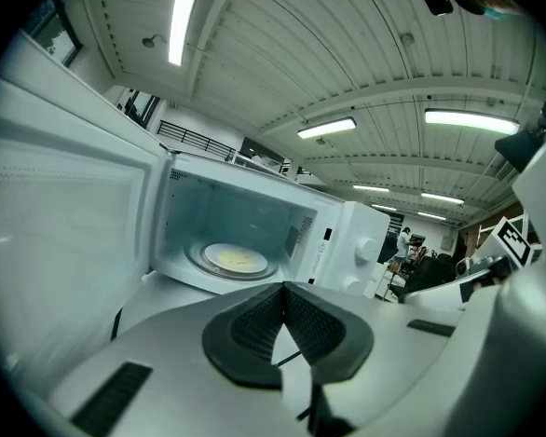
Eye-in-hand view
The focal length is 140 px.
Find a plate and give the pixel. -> x=235, y=256
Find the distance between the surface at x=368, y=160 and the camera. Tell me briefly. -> 291 cm from the camera.
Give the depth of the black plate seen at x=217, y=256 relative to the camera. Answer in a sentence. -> I can't spot any black plate.
